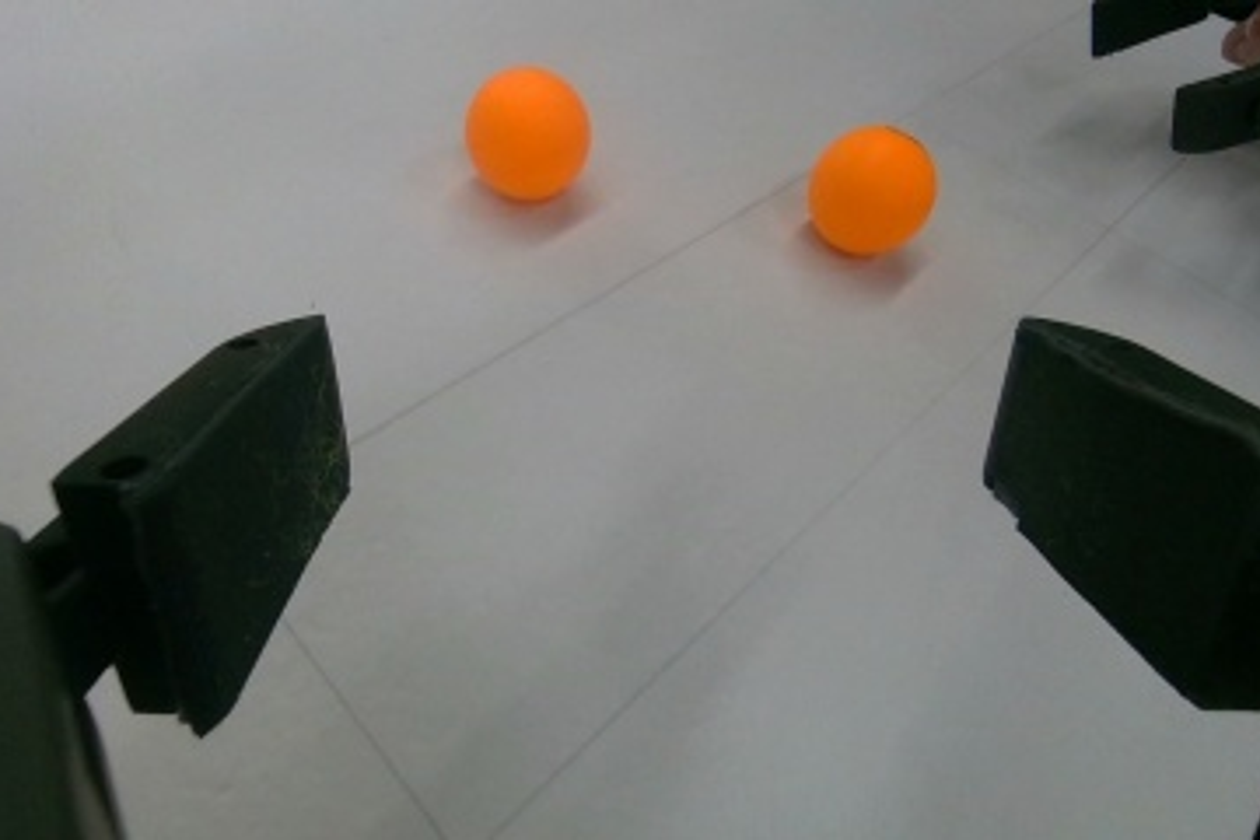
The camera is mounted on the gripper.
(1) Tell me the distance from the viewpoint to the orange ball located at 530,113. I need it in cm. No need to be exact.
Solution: 23
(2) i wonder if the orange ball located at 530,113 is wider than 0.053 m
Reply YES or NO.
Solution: NO
